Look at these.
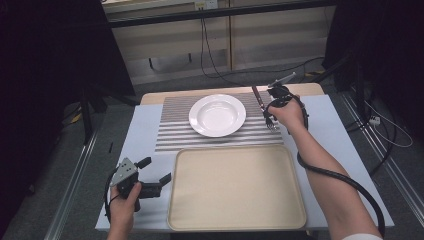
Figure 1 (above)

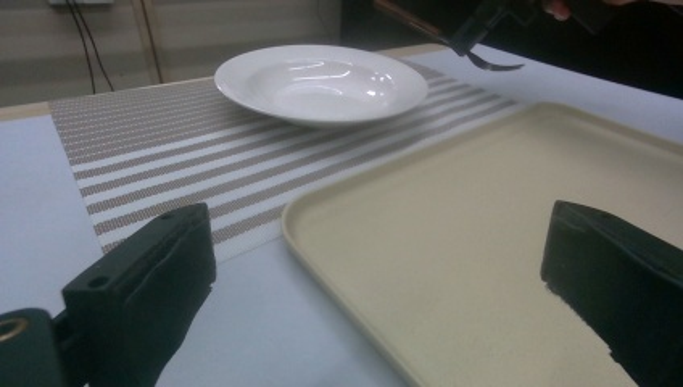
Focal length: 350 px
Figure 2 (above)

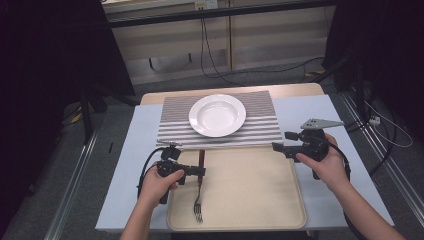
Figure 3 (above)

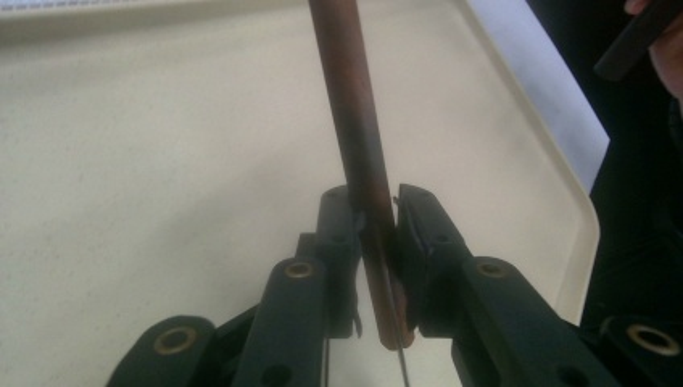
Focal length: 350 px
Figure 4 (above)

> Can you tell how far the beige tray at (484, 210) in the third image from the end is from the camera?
Estimated at 25.1 cm.
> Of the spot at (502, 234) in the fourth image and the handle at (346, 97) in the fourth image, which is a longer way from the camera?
The spot at (502, 234) in the fourth image is the more distant one.
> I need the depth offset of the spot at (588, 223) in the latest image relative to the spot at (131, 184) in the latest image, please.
Around 19.5 cm, I think.
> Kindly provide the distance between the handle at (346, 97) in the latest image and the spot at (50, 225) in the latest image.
9.7 cm or so.
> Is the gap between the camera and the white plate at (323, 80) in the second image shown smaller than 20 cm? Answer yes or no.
No.
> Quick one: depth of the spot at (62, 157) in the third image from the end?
That's 27.1 cm.
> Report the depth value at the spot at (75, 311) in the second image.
5.6 cm, roughly.
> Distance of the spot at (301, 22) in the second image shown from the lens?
The depth is 162.8 cm.
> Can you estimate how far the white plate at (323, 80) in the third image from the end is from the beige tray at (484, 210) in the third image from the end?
Best guess: 25.4 cm.
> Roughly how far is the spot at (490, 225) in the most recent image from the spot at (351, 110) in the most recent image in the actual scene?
About 19.3 cm apart.
